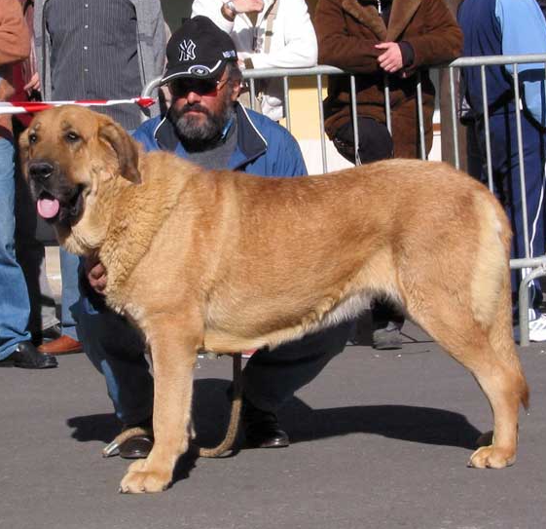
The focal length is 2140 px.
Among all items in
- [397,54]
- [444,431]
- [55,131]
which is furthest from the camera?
[397,54]

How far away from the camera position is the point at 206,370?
1300cm

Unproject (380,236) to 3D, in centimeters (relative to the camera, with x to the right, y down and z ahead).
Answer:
(45, -12, 907)

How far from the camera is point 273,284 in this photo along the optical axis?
9104mm

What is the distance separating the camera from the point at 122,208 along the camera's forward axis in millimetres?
8843

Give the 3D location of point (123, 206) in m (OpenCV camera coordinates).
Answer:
(-0.62, -0.24, 8.84)

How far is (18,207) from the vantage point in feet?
46.6

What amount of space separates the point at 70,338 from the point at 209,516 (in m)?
5.97

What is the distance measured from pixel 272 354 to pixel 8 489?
1.54 m

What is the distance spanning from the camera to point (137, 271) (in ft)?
28.8

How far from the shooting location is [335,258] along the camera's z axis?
9.12m

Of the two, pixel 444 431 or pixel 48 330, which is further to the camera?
pixel 48 330

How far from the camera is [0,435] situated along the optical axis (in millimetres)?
10670

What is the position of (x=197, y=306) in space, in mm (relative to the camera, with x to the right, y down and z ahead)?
(-313, 173, 8822)

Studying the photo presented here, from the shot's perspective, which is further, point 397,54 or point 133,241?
point 397,54

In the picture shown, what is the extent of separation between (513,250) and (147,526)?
263 inches

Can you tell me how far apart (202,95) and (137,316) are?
149 cm

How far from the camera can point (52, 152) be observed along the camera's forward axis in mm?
8528

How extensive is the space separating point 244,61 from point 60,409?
3.35 metres

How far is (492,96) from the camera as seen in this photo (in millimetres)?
14332

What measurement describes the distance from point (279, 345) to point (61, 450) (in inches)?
47.8

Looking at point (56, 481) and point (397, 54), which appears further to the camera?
point (397, 54)

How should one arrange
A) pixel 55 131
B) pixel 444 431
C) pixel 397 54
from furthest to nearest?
pixel 397 54 → pixel 444 431 → pixel 55 131
